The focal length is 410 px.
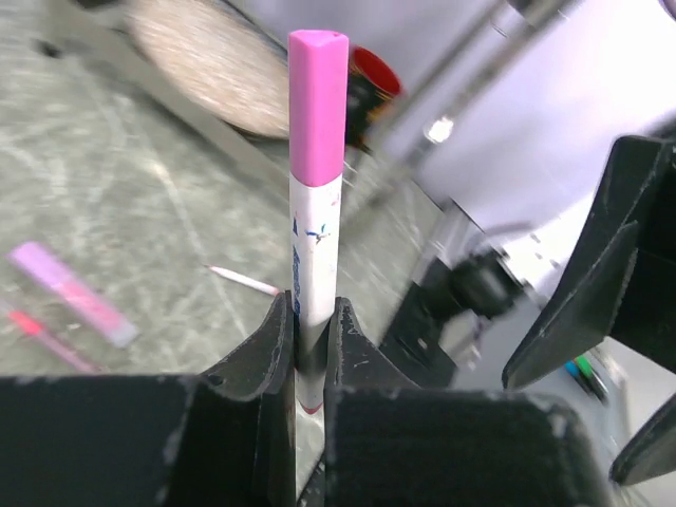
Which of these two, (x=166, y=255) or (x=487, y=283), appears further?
(x=487, y=283)

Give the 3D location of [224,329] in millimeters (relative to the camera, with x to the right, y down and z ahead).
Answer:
(-116, 75, 426)

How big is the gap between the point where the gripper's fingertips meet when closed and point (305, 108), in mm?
84

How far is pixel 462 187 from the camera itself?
0.818 m

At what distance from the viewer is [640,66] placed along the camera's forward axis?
598 millimetres

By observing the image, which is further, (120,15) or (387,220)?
(387,220)

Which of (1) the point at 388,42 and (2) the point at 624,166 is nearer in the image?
(2) the point at 624,166

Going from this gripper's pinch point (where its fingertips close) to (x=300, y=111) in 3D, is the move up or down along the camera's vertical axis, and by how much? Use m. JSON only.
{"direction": "up", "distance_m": 0.045}

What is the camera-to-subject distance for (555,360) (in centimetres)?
18.6

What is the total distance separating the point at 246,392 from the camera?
0.069m

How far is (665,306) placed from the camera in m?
0.186

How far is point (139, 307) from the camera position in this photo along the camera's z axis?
1.268 ft

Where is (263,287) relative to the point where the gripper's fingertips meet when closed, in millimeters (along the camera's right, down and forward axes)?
(-77, 18, 323)

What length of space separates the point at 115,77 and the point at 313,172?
523 millimetres

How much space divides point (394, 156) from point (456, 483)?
801 millimetres

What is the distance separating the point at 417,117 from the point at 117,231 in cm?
56.7

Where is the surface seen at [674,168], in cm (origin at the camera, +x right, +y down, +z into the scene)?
(14.2, -3.7, 17.2)

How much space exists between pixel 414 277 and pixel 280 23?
54.0cm

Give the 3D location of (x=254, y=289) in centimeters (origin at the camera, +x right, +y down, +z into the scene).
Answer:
(-9.3, 3.8, 46.9)

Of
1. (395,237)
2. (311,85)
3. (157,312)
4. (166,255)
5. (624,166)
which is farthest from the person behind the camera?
(395,237)

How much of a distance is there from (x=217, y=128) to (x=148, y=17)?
18.1 cm

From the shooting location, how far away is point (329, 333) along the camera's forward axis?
10.5 cm

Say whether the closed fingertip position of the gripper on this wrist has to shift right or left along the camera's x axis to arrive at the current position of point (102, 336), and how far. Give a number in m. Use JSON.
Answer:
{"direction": "left", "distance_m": 0.196}

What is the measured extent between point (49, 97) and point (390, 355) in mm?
487

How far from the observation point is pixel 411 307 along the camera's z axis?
599mm

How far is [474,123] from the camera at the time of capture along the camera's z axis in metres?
0.737

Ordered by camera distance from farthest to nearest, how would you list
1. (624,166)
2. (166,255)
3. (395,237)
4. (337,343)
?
(395,237) → (166,255) → (624,166) → (337,343)
